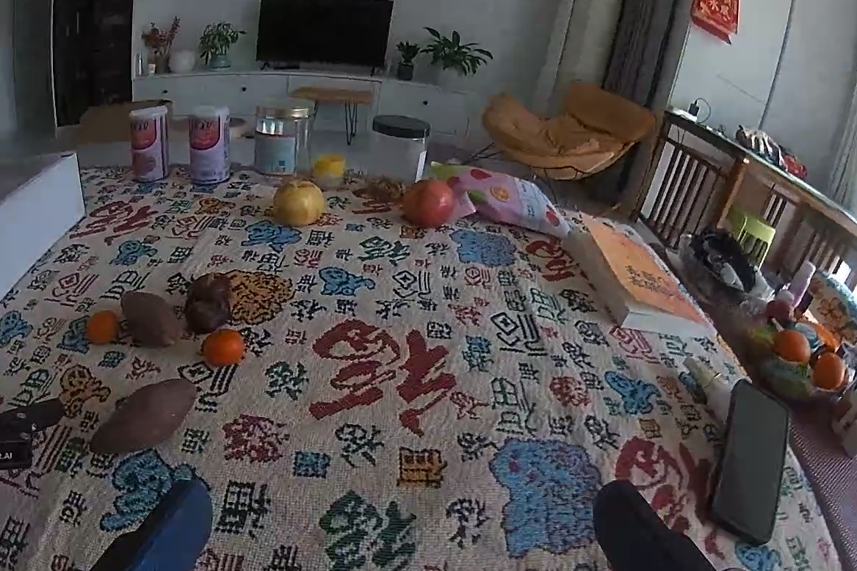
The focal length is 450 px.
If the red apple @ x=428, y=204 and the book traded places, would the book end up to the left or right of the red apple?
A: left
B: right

A

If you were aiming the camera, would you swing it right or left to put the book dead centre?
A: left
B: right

B

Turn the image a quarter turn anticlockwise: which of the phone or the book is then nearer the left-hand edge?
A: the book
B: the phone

A

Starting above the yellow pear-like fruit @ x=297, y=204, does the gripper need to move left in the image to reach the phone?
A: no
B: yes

A

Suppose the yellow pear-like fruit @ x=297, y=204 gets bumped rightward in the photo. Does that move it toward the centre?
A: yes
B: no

A

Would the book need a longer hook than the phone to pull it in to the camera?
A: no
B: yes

B

